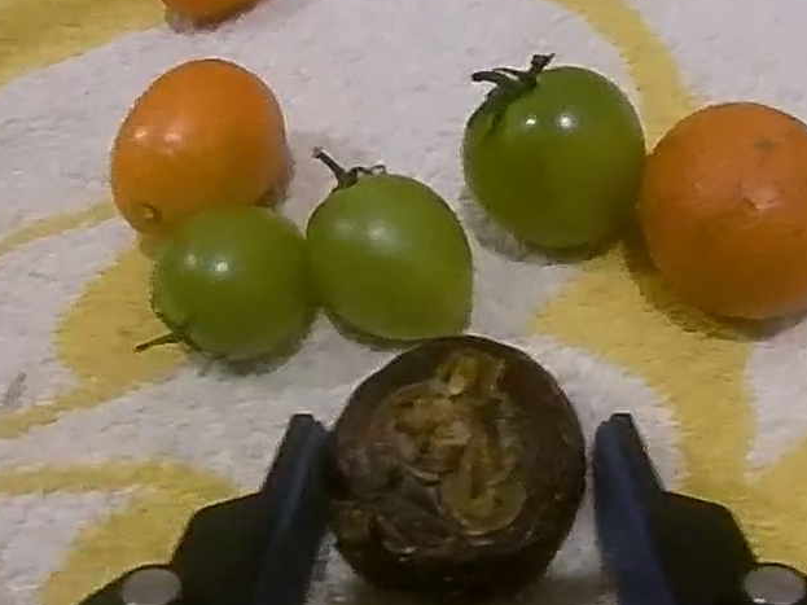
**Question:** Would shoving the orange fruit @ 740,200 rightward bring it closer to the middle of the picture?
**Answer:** no

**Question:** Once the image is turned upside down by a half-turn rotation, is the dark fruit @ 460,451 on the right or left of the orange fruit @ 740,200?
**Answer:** right

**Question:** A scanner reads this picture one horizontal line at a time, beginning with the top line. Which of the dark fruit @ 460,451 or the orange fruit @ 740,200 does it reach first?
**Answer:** the orange fruit

